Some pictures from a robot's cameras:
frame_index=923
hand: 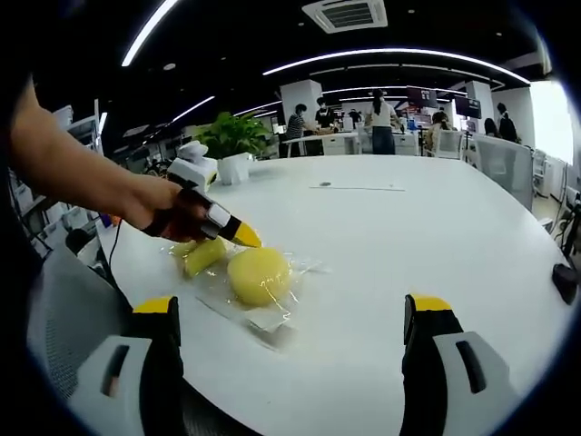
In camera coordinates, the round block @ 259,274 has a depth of 0.218 meters.
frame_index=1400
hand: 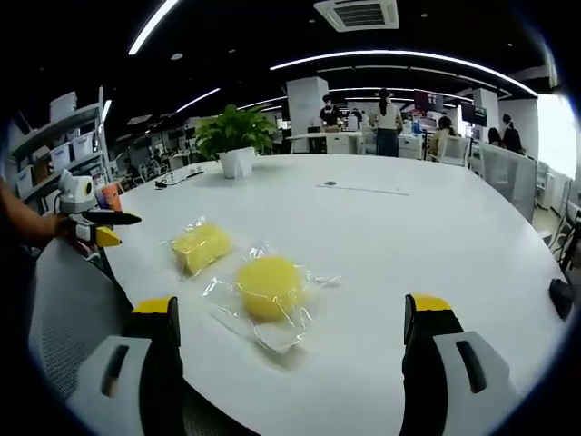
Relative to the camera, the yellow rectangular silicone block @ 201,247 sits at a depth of 0.282 meters.
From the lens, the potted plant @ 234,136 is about 0.718 meters away.
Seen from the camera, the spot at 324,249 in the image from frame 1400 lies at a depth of 0.308 meters.
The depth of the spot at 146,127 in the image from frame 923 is 4.315 meters.
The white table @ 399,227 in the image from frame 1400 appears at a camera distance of 0.331 meters.
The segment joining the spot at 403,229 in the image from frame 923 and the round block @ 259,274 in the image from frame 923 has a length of 0.266 meters.
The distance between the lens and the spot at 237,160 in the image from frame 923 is 0.785 meters.
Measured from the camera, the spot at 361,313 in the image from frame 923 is 0.183 meters away.
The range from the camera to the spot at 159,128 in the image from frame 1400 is 4.736 meters.
